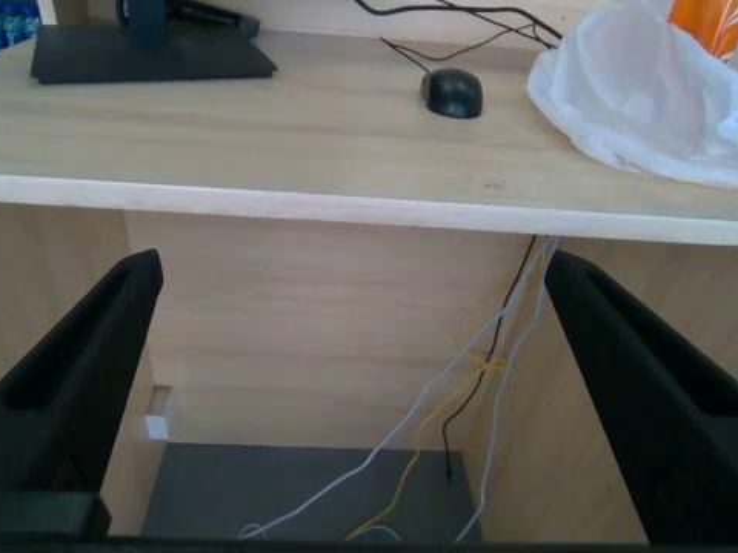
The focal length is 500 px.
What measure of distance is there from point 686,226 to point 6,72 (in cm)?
57.6

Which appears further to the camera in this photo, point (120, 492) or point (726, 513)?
point (120, 492)

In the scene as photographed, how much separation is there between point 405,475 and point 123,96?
101.9 cm

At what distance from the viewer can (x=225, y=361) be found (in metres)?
1.040

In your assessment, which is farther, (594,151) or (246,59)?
(246,59)

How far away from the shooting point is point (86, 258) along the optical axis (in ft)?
2.225

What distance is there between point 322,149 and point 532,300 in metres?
0.668

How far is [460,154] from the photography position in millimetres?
400

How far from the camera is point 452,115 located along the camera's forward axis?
46.7 cm

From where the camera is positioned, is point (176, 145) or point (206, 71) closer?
point (176, 145)

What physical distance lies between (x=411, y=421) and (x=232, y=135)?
93.2cm

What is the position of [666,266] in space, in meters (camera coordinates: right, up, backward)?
(0.360, 0.012, -0.651)

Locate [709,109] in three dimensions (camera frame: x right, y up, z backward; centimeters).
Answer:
(21.1, 10.4, -33.7)

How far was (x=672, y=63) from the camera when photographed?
366 millimetres

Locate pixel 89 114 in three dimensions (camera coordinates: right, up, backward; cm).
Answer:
(-22.2, 12.9, -38.1)

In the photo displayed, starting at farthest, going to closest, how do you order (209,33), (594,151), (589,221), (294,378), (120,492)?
(294,378), (120,492), (209,33), (594,151), (589,221)

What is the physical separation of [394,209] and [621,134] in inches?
7.82

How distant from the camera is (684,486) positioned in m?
0.087

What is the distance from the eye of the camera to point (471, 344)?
3.384 ft

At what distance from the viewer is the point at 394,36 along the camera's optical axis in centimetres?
70.0

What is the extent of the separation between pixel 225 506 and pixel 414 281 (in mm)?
653

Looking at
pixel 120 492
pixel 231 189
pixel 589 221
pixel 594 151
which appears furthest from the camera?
pixel 120 492

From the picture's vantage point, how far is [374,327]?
1.009 metres
